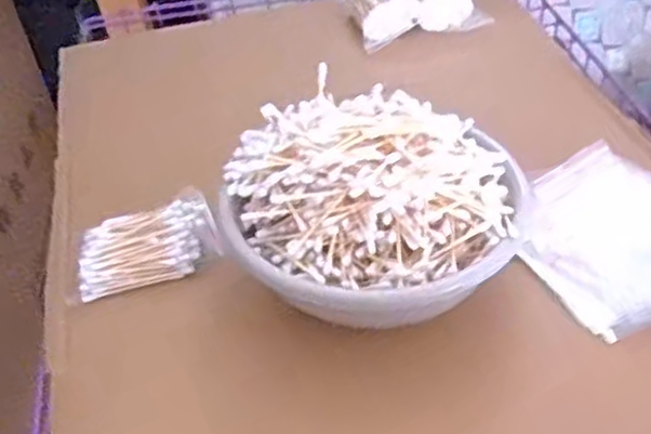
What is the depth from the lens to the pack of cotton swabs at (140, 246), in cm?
47.5
